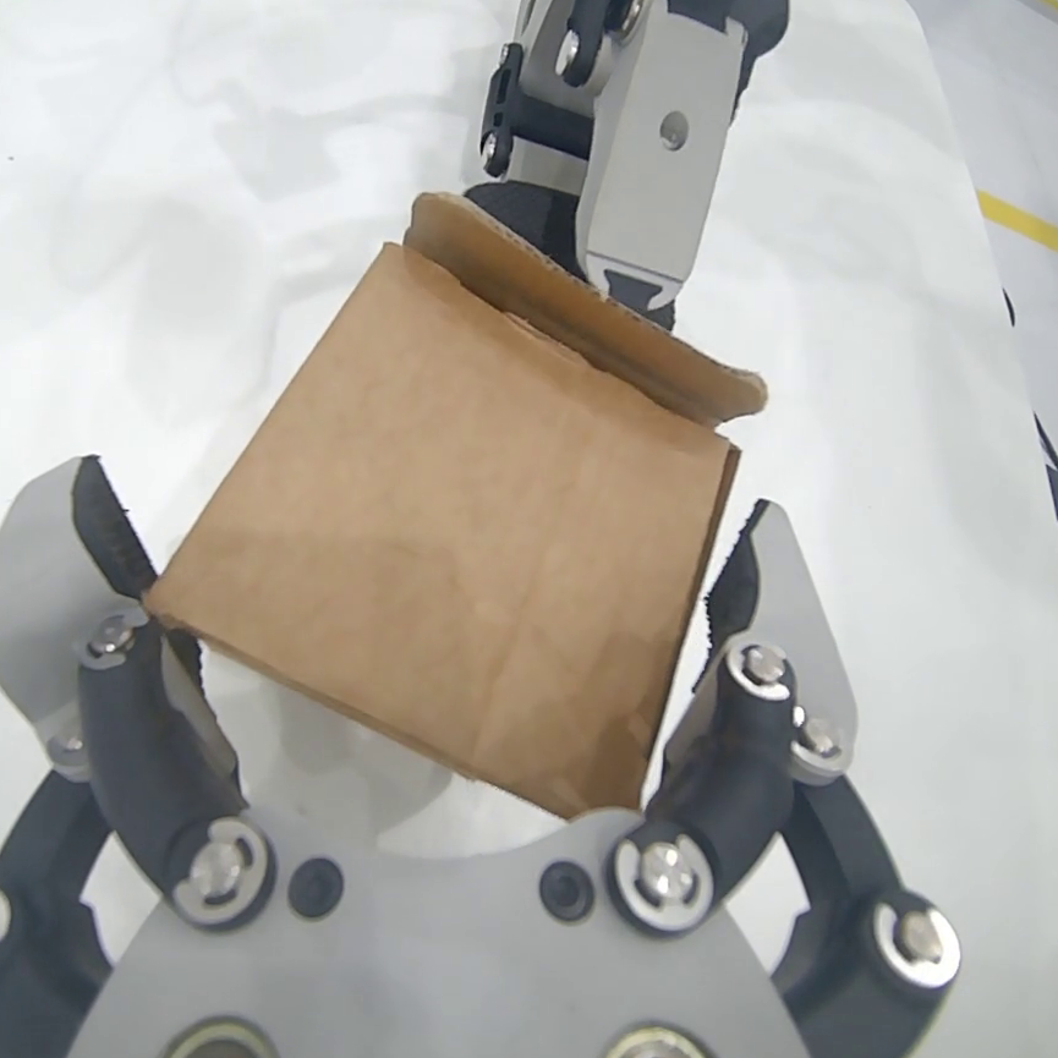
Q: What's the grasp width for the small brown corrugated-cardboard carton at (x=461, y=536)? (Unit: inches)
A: 3.1 inches, roughly.
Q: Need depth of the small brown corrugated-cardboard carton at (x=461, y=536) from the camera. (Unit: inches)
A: I'd estimate 3.8 inches.
